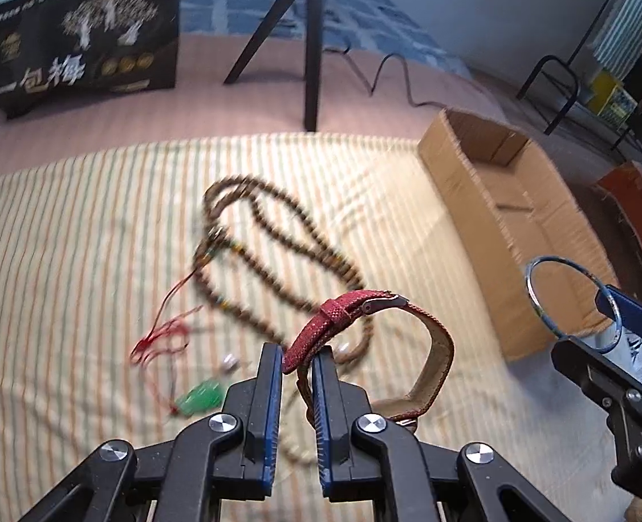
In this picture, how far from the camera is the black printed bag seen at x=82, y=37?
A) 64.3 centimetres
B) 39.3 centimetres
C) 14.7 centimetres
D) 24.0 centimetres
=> D
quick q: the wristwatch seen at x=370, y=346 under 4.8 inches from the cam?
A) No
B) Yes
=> A
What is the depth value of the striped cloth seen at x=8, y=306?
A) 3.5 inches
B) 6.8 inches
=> B
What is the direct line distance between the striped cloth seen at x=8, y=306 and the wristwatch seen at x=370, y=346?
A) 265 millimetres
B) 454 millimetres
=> A
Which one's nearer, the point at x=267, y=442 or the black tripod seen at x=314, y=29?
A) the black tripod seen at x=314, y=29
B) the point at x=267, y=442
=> B
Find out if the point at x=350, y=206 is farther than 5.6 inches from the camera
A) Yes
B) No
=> A
